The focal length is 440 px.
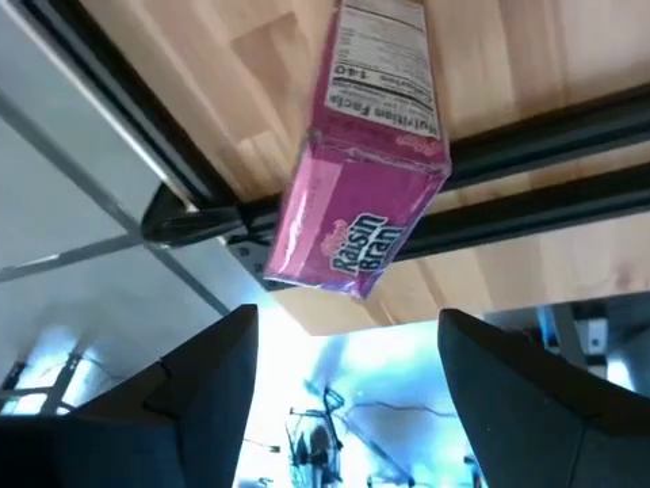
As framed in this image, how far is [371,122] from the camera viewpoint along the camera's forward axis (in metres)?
0.125

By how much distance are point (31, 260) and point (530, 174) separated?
2122 millimetres

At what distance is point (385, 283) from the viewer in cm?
36.4

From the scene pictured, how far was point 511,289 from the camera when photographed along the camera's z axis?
0.353 m

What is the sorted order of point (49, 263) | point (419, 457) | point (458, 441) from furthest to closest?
point (419, 457), point (458, 441), point (49, 263)

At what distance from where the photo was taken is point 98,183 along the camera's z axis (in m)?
1.445

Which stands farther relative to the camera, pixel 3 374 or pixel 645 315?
pixel 3 374

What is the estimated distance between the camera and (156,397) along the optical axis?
0.201 feet

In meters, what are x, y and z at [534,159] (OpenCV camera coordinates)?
(0.111, -0.045, 0.236)

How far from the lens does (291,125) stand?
0.260 m

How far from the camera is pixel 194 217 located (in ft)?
0.957

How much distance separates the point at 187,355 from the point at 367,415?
2.818m

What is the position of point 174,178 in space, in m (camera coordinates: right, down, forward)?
(-0.096, -0.042, 0.275)

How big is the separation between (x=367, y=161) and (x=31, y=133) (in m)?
1.542

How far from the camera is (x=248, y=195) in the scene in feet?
1.011

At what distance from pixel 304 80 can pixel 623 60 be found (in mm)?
157

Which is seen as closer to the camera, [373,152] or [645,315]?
[373,152]

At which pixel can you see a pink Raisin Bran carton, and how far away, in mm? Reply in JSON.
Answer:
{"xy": [363, 178], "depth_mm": 124}
